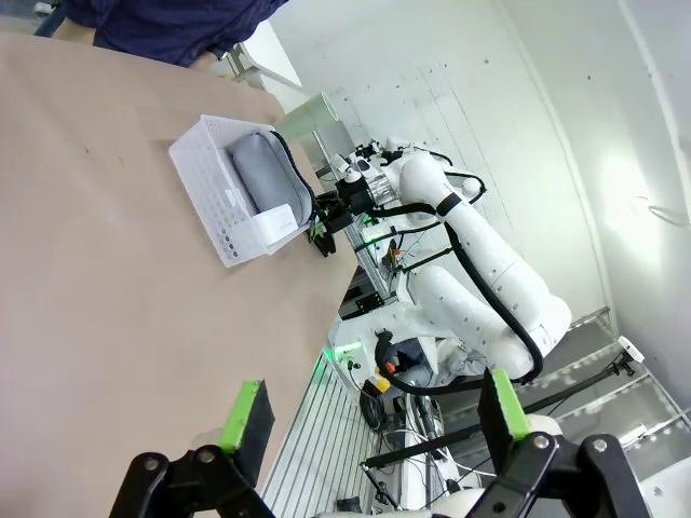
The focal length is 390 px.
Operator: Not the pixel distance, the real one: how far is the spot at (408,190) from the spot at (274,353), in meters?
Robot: 0.480 m or so.
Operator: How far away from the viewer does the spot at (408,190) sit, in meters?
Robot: Looks like 0.850 m.
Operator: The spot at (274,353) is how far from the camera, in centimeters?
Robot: I'd say 56.3 cm.
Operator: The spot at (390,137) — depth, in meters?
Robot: The depth is 2.971 m.
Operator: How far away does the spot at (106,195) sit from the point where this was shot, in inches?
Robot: Somewhere near 14.2 in.
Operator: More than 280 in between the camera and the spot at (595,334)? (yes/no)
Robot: No.
